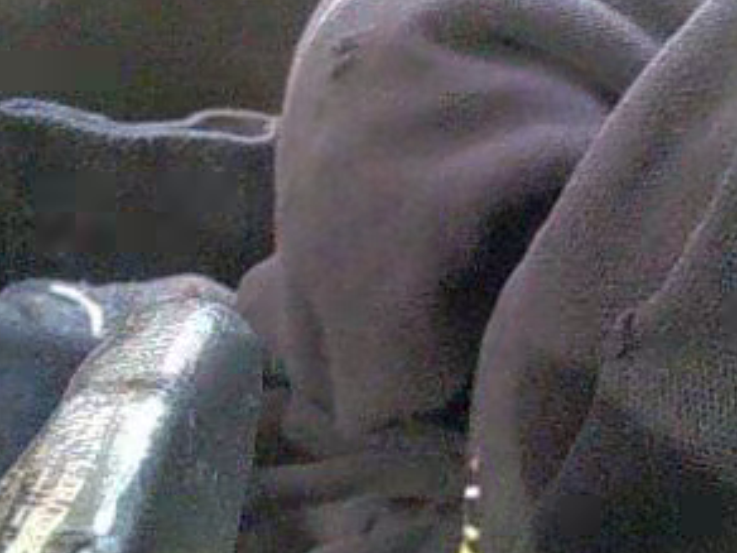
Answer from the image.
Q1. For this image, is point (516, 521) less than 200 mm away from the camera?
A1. yes

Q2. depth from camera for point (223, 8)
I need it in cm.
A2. about 26.0 cm

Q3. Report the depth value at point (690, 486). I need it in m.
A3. about 0.114 m

